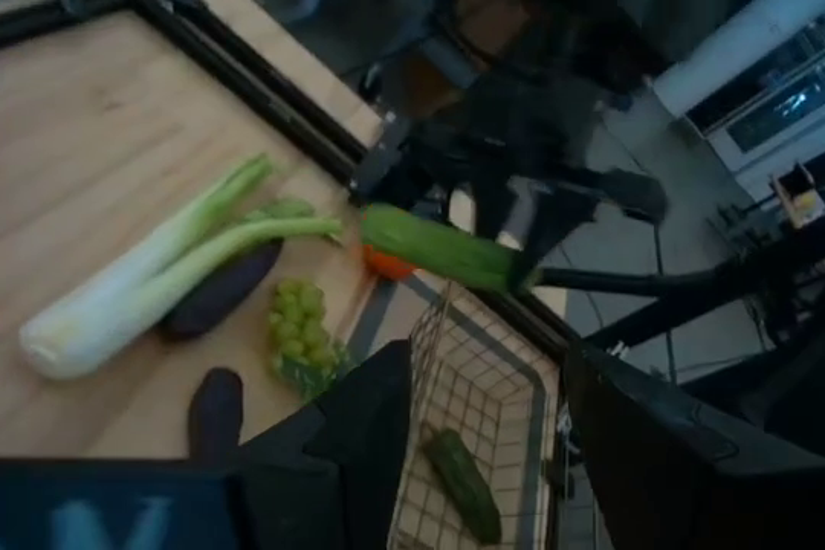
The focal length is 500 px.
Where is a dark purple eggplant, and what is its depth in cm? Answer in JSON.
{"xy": [229, 283], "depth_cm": 43.8}
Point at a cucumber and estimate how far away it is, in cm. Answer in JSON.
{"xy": [448, 452], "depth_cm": 51.3}
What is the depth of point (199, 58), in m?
0.574
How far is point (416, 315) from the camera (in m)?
0.614
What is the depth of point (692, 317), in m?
0.645
